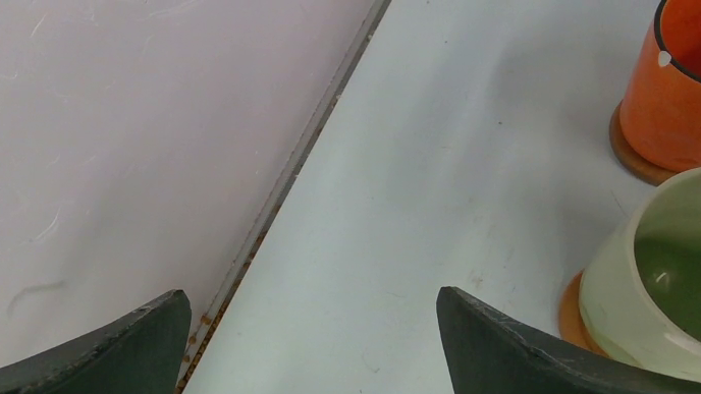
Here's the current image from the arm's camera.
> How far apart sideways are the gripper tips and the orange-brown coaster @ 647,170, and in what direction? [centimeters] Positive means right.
+21.4
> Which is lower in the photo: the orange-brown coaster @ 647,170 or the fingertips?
the fingertips
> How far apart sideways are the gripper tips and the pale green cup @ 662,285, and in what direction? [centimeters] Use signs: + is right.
+20.3
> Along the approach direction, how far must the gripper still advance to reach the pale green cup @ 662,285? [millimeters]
62
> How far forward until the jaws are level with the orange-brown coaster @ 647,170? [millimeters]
134
